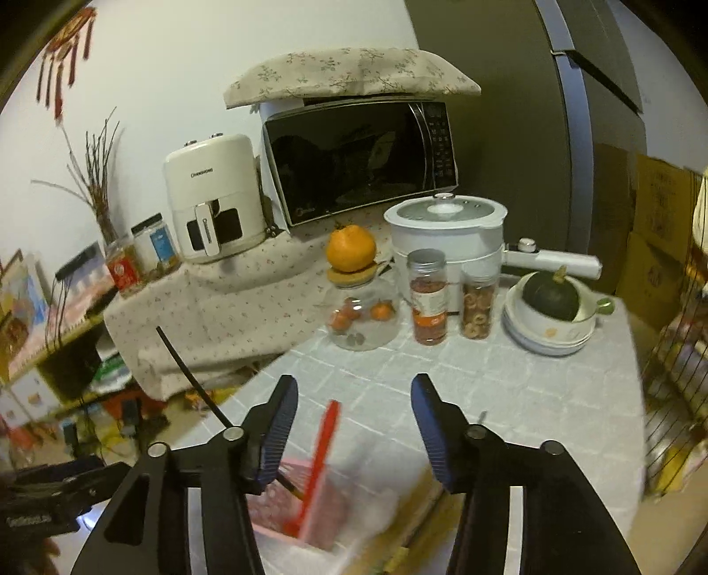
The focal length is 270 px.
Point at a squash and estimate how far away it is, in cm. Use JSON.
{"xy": [352, 246], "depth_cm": 39.6}
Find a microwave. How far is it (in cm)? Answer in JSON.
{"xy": [337, 156], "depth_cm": 50.8}
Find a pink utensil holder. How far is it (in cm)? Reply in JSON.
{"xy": [269, 510], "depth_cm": 20.6}
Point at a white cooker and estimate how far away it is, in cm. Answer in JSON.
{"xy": [463, 226], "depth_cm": 37.6}
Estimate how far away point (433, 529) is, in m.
0.201
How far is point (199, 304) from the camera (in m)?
0.586
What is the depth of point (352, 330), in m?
0.467
